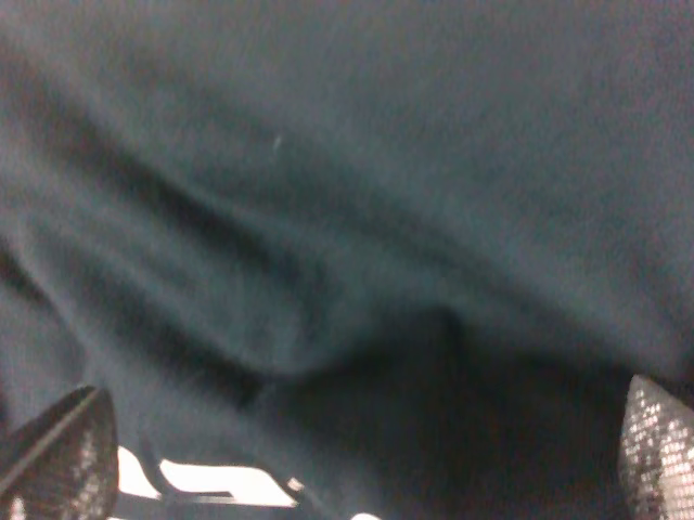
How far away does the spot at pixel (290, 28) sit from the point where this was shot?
about 16.2 cm
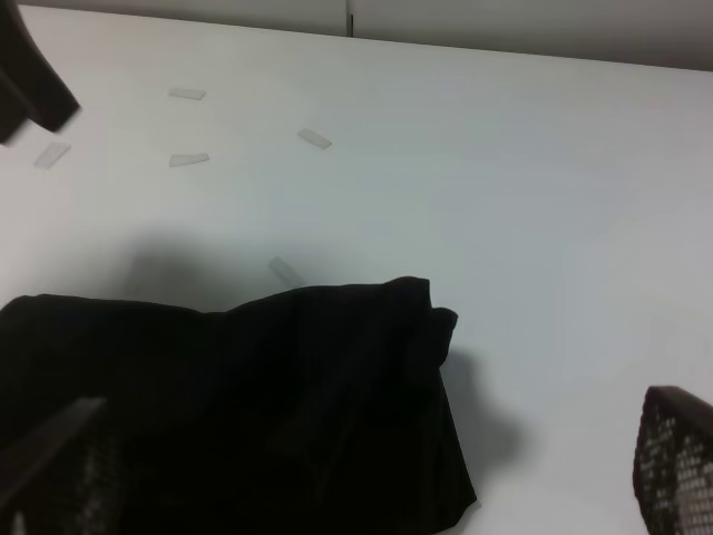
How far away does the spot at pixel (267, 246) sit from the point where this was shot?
about 50.1 cm
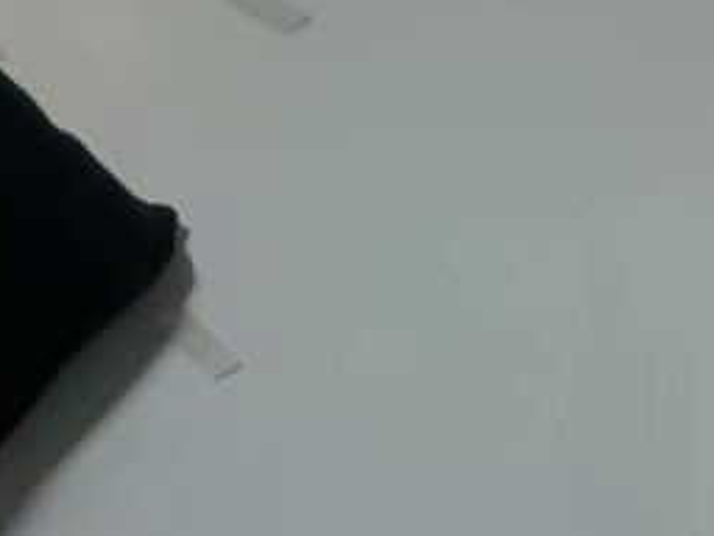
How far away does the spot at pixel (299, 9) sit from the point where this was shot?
about 58.9 cm
